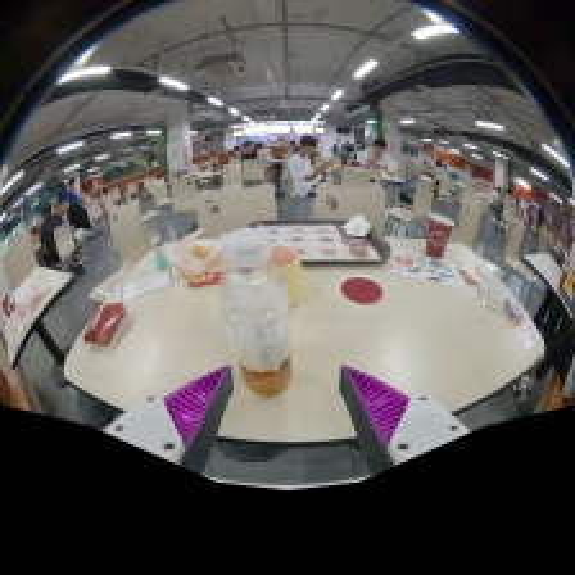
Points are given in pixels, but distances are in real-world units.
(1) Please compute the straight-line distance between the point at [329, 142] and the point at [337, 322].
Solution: 8.1m
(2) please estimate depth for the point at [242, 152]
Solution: 4.4m
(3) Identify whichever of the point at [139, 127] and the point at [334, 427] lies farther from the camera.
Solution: The point at [139, 127]
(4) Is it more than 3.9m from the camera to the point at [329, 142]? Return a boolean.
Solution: True
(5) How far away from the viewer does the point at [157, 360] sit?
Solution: 0.3m
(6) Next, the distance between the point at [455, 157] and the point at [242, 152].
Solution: 6.8m
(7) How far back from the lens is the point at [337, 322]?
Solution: 0.4m
